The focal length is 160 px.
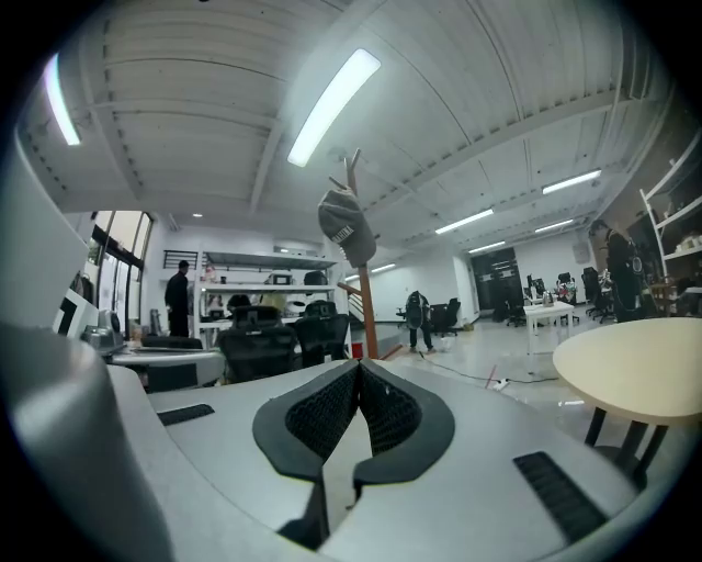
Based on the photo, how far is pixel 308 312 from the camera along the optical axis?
57.36 inches

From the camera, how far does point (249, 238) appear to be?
3406 millimetres

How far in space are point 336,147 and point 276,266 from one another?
1.81 metres

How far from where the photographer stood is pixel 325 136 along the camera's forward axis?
55.87 inches

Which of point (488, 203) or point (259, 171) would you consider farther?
point (488, 203)

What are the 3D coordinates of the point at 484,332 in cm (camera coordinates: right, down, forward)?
(329.0, 132.5, 357.0)

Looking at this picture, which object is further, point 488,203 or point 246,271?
point 246,271

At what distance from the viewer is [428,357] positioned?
2845 mm

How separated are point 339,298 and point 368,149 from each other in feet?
7.50

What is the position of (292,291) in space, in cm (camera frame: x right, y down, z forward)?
(-91.2, 14.9, 223.4)

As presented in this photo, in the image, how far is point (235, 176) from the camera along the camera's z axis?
5.521 feet

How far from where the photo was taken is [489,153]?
4.412 feet

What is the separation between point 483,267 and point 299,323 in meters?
5.69

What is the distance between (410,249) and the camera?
4.65 m

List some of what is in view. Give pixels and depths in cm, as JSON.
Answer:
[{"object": "cap", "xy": [346, 229], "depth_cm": 47.4}]

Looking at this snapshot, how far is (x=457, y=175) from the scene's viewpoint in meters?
2.01

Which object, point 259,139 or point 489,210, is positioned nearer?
point 259,139

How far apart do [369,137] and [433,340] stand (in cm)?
426.5
